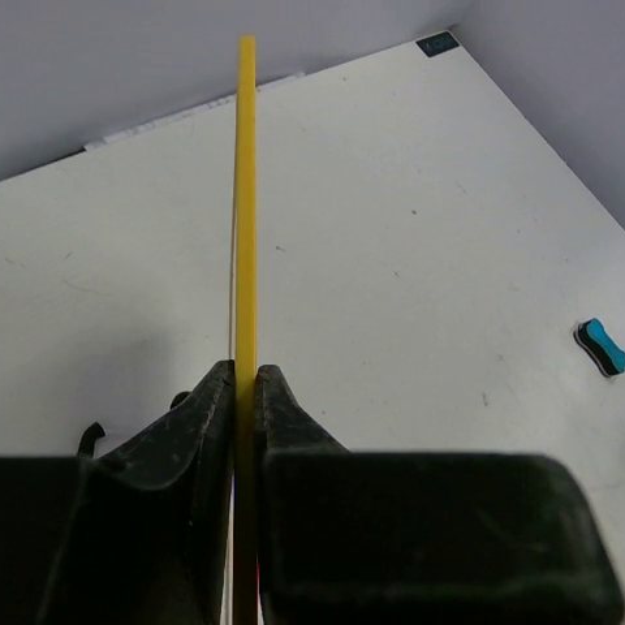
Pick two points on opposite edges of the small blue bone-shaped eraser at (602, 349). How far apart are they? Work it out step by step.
Physical size ≈ 7.8 cm
Edges: (581, 323), (621, 372)
Size in the image = √((621 - 581)² + (372 - 323)²) = 63 px
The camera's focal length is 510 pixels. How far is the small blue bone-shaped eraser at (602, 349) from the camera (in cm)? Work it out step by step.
Depth = focal length · physical size / size in the image = 510 · 7.8 / 63 = 63.1 cm
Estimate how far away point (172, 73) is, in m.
0.470
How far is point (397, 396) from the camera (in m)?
0.493
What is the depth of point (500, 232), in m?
0.673
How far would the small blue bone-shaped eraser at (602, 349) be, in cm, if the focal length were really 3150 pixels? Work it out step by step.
Depth = focal length · physical size / size in the image = 3150 · 7.8 / 63 = 390.0 cm
